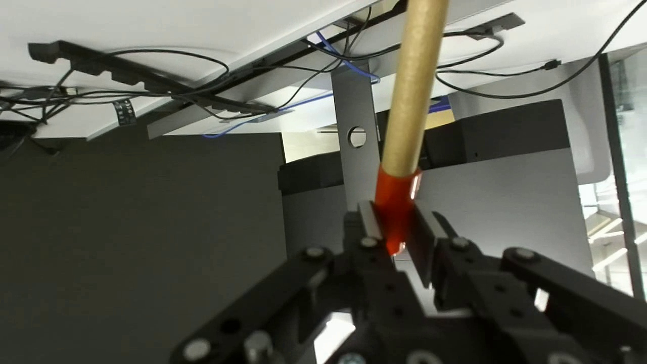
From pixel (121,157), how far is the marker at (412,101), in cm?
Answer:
The distance separating pixel (121,157) and the marker at (412,101) is roughly 111.4 centimeters.
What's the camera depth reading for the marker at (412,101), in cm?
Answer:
The marker at (412,101) has a depth from the camera of 13.3 centimeters.
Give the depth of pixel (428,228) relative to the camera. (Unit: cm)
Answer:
In this image, the depth of pixel (428,228) is roughly 14.2 centimeters.
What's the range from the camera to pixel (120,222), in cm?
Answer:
Looking through the camera, pixel (120,222) is about 105.2 centimeters away.
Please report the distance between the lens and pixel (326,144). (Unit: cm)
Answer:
Pixel (326,144) appears at a camera distance of 204.7 centimeters.
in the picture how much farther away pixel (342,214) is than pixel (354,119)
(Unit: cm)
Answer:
The camera's distance to pixel (342,214) is greater than its distance to pixel (354,119) by 13.1 centimeters.
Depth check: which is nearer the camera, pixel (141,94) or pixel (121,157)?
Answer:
Comparing pixel (141,94) with pixel (121,157), the nearer to the camera is pixel (141,94).
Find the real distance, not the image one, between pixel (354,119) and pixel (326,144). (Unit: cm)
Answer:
Pixel (354,119) and pixel (326,144) are 137.2 centimeters apart.
